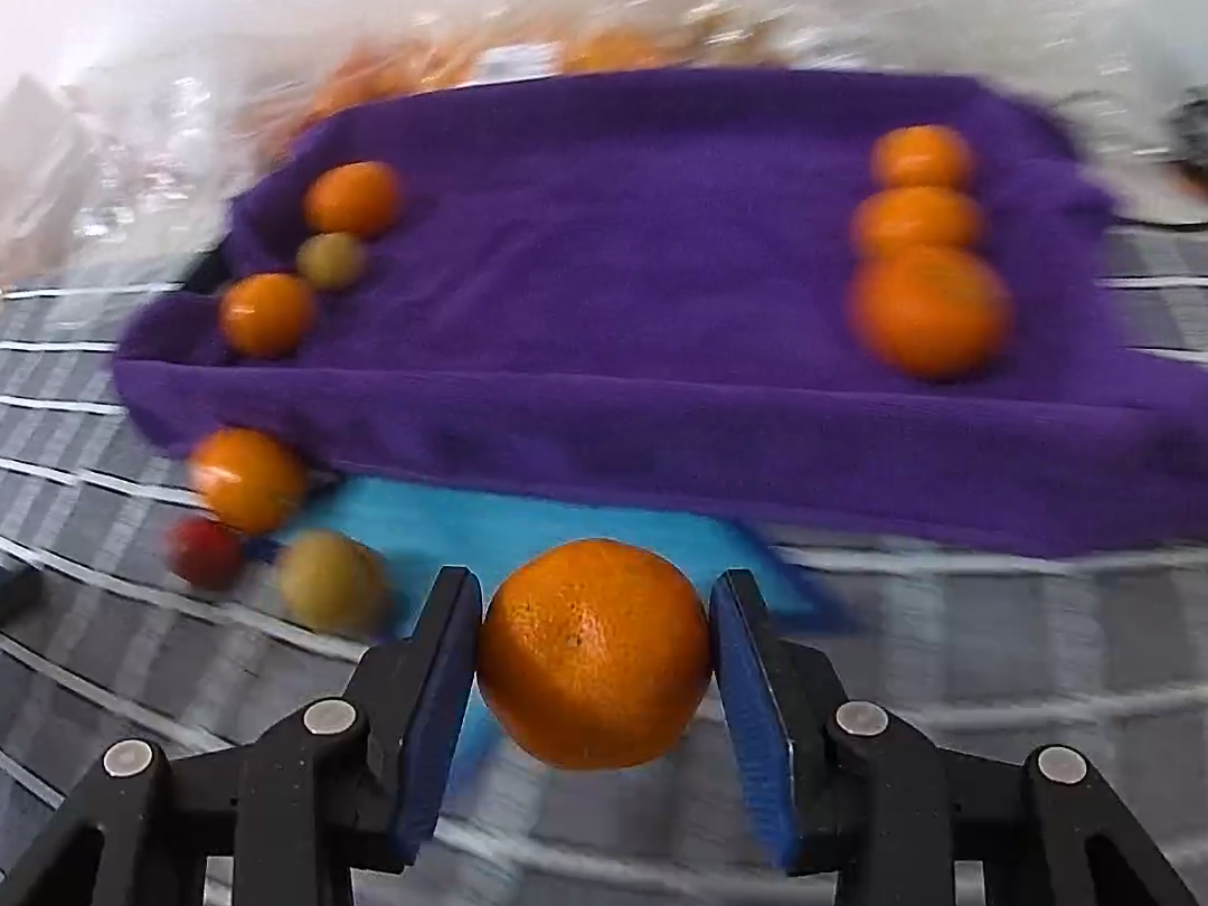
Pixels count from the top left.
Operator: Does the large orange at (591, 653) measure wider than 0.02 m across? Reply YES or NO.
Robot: YES
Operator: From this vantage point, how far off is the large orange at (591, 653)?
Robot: 95 mm
